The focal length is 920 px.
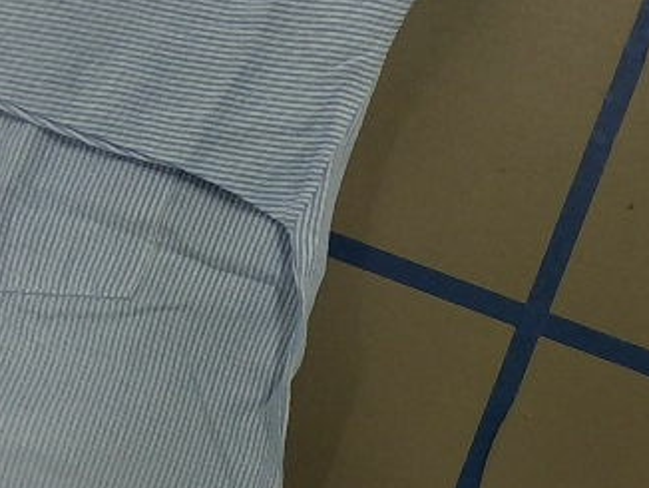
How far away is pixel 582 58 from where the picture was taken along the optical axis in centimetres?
36.7

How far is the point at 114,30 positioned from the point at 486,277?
17.6 centimetres

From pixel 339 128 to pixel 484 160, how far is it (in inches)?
2.41

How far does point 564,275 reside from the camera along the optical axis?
1.212 ft

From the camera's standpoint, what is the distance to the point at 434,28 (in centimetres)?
36.7

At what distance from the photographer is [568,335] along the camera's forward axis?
370mm

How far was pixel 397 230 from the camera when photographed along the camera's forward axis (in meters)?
0.369

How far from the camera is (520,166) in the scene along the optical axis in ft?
1.208

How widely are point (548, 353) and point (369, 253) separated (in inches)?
3.27

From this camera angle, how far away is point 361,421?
0.371 meters

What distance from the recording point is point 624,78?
1.205 ft

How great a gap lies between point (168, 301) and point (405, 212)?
3.95 inches

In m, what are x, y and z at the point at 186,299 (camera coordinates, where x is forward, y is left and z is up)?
(0.364, 0.054, -0.022)

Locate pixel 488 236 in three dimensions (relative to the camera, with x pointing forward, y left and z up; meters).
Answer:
(0.369, -0.066, 0.003)

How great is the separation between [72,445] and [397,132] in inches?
6.97

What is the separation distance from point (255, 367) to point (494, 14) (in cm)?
17.0

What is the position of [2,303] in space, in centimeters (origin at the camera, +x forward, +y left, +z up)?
(36.3, 12.5, -2.3)

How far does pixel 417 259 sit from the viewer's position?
1.211 ft
